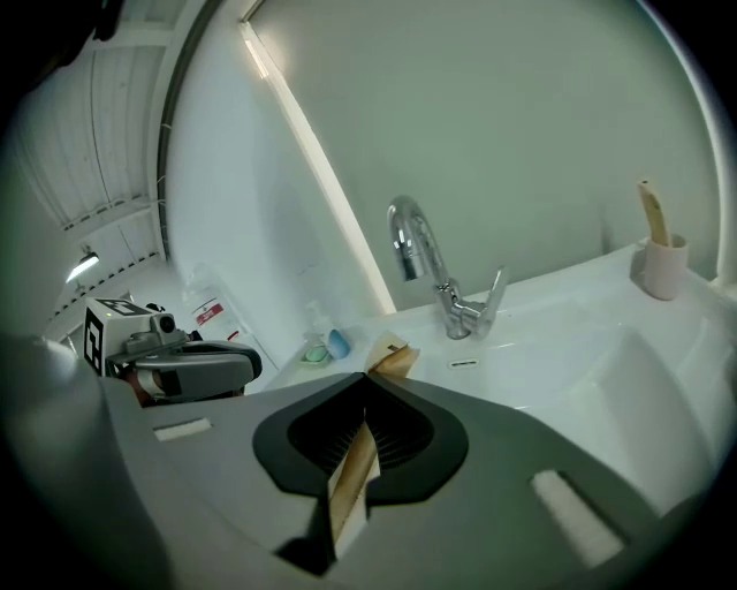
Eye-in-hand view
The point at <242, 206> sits 502 mm from the camera.
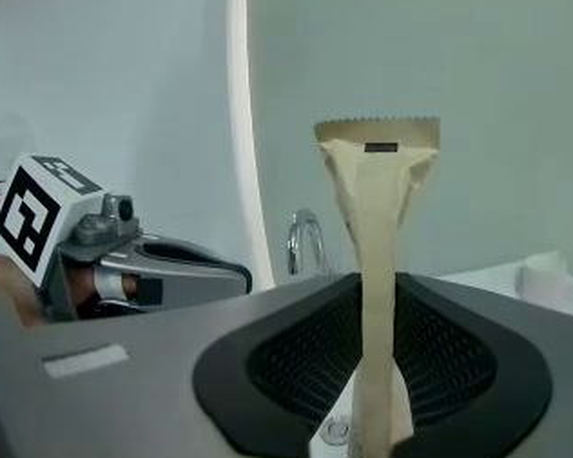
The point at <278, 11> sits 632 mm from the camera.
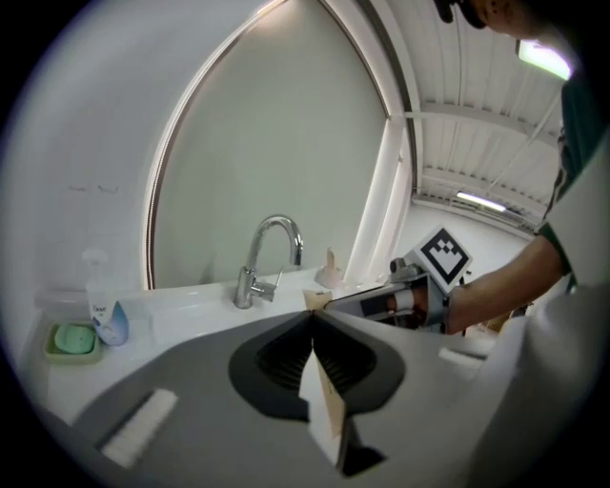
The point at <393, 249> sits 2822 mm from the camera.
